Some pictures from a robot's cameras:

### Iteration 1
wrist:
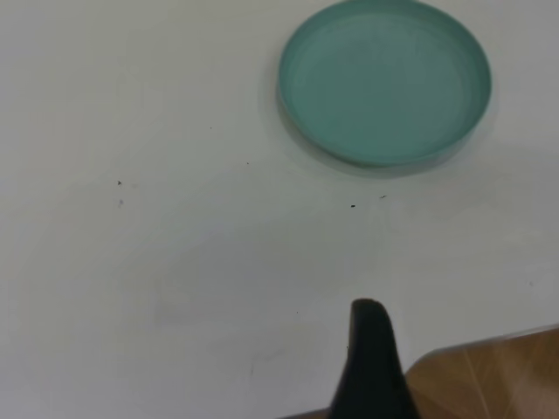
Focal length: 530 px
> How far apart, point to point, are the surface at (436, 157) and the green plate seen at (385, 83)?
9.2 centimeters
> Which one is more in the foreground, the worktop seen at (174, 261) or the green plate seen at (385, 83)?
the worktop

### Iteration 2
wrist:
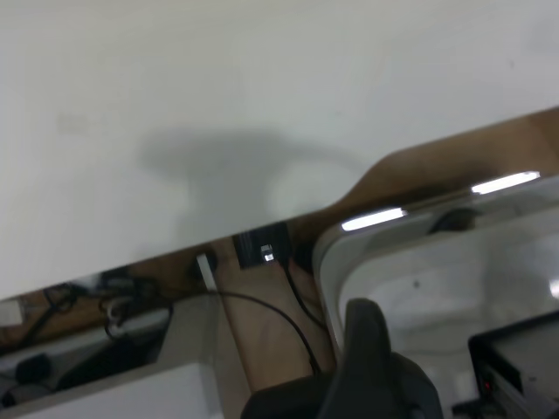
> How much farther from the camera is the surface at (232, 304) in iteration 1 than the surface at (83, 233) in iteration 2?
7.6 centimeters
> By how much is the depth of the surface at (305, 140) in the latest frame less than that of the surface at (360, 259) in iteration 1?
8.6 centimeters
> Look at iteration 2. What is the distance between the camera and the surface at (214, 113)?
35.7 centimeters
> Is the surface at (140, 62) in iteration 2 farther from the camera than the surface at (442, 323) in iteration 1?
no
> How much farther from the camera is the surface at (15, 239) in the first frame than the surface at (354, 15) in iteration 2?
11.4 centimeters
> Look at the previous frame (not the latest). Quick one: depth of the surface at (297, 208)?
47.4 centimeters
